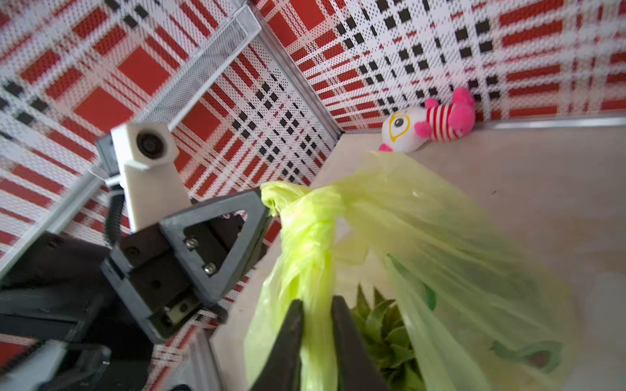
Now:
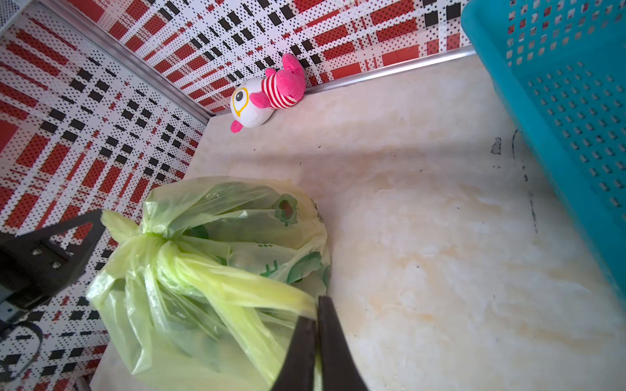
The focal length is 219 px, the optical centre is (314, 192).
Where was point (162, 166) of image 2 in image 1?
[295, 170]
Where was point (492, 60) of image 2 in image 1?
out of view
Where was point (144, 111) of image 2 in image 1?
[294, 121]
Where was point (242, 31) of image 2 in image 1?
[418, 62]
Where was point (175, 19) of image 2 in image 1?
[355, 48]
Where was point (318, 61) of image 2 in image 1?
[495, 98]
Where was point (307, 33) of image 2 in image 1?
[499, 69]
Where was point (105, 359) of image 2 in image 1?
[226, 322]
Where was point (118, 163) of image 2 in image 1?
[268, 161]
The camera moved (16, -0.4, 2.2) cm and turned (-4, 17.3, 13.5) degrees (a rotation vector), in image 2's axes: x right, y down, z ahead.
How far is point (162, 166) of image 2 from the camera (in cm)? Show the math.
Same point in image 1: (295, 170)
Lens distortion: small
Without the rotation = (295, 170) rotated by (4, -17.3, -13.5) degrees = (217, 166)
Parallax in x = 217 - 162 = 55 px
Pixels from centre = 217 - 314 = -97 px
Depth = (focal length * move right - pixels from centre * move ahead) / parallax = (219 * 16 - (-97) * 2.2) / 55 = (3504 - (-213.4)) / 55 = 3717.4 / 55 = 67.6 cm
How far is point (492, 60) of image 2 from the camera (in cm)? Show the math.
Same point in image 1: out of view, so can't triangulate
Estimated depth: about 20.4 cm
